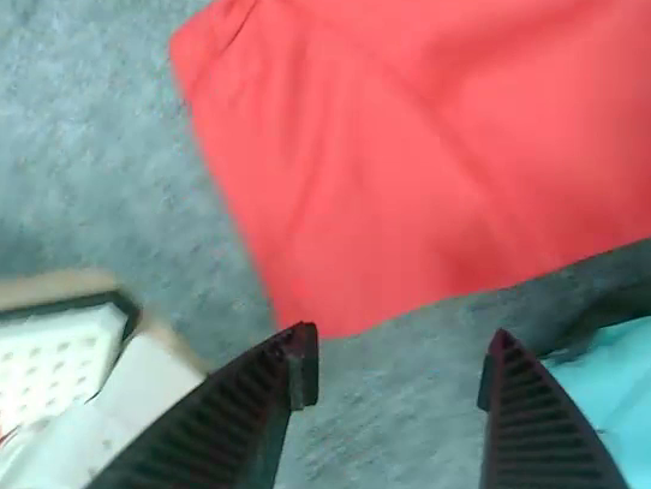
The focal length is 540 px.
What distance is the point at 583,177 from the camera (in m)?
0.19

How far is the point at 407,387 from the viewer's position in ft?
0.80

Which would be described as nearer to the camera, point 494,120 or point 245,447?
point 245,447

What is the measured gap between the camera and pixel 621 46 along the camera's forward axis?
181mm

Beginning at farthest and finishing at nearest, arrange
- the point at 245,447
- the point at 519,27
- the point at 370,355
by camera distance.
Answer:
the point at 370,355
the point at 519,27
the point at 245,447

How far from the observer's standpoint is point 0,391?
21.9 cm

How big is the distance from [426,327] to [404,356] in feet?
0.06

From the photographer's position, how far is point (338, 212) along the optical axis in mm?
211

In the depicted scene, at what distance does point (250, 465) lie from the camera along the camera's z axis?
0.292 ft

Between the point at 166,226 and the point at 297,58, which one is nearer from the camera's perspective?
the point at 297,58

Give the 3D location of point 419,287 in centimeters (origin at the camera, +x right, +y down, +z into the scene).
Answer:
(3.8, 1.7, 21.6)

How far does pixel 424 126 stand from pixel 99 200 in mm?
125

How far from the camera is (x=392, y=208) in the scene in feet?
0.69

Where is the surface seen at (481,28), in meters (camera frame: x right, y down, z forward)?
(0.054, -0.075, 0.186)

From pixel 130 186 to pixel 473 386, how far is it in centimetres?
16.8

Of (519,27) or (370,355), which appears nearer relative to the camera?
(519,27)

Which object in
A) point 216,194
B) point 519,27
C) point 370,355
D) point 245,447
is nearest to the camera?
point 245,447

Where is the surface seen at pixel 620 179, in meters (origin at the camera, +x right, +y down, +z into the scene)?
(0.105, -0.023, 0.189)

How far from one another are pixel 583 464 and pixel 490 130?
137 millimetres

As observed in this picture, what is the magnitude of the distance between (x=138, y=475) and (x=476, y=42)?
0.553 ft

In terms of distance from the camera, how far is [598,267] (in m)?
0.22

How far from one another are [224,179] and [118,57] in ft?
0.18

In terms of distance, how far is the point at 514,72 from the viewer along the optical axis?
0.618ft
